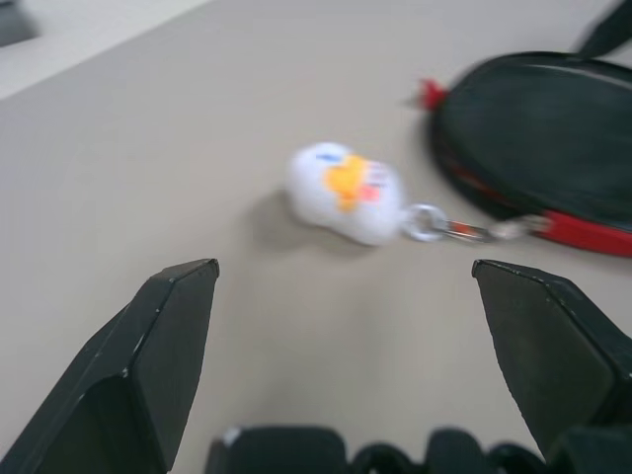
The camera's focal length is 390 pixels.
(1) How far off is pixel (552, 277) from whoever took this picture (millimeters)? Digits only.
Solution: 79
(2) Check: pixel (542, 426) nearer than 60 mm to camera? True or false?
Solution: False.
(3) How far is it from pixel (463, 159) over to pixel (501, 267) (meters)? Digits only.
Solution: 0.164
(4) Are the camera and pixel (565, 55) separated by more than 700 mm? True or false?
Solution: False.
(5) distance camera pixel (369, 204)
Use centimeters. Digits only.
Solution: 19.6
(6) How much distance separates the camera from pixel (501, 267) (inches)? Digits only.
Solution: 3.7
